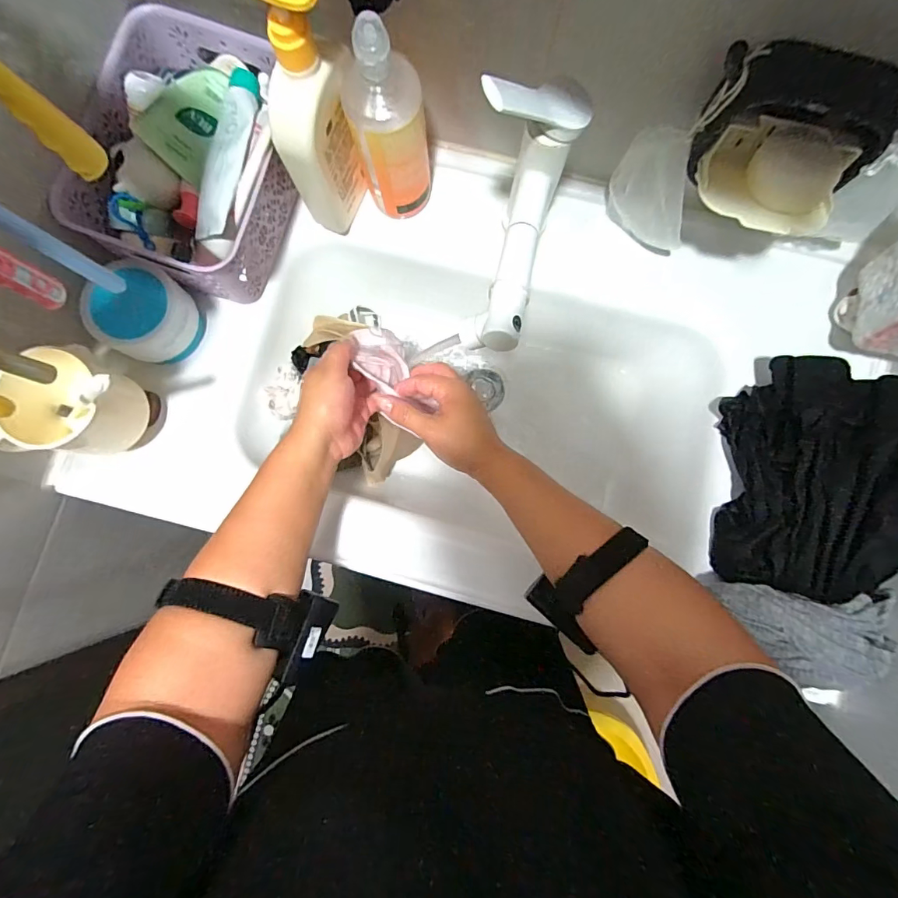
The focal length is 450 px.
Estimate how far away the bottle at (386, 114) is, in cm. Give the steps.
Opposite edges: (362, 11), (413, 216)
True span ≈ 19.7 cm
Span in pixels = √((413 - 362)² + (216 - 11)²) = 211 px
Distance from the camera = focal length · true span / span in pixels = 450 · 19.7 / 211 = 42.0 cm
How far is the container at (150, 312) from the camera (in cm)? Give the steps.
Opposite edges: (80, 315), (203, 315)
True span ≈ 12.4 cm
Span in pixels = 203 - 80 = 123 px
Distance from the camera = focal length · true span / span in pixels = 450 · 12.4 / 123 = 45.4 cm
